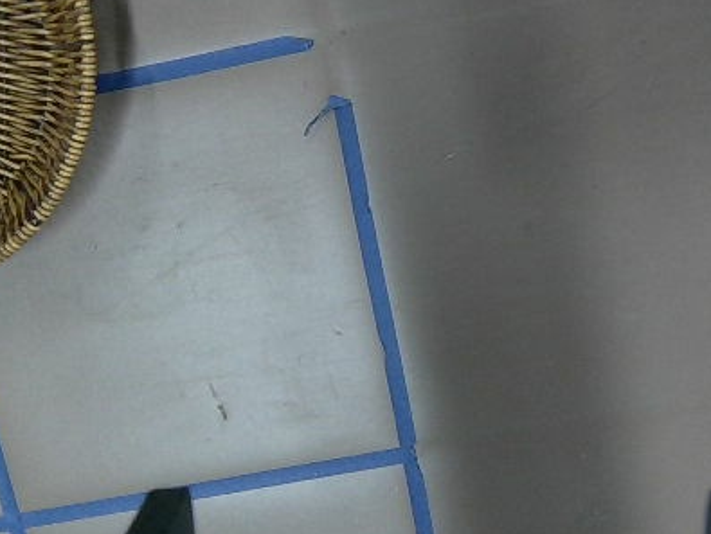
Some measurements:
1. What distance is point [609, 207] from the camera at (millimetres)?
453 millimetres
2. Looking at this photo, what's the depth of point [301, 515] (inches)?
19.9 inches
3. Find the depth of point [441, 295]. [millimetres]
469 millimetres
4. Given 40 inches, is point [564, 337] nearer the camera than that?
Yes
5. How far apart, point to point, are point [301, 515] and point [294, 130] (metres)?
0.227 metres
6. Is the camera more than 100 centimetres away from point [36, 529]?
No
